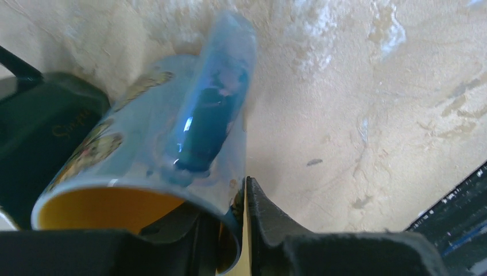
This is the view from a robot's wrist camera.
[request] If the only one of the dark green mug at 40,132 and the handle at 213,103 left unmoved is the one nearest the lens, is the dark green mug at 40,132 left unmoved?
[1] no [2] yes
[reply] 1
[request] If the photo were rotated 180 degrees, would the glossy blue mug at 143,132 be to the left or right of the dark green mug at 40,132?
[1] right [2] left
[reply] 2
[request] If we want the glossy blue mug at 143,132 and the dark green mug at 40,132 less likely to touch, which way should the glossy blue mug at 143,132 be nudged sideways in the picture, right or left?
[1] right [2] left
[reply] 1
[request] If the lens is focused on the handle at 213,103, should I tell the photographer to turn the focus nearer or farther to sharpen the dark green mug at 40,132?
[1] farther [2] nearer
[reply] 1
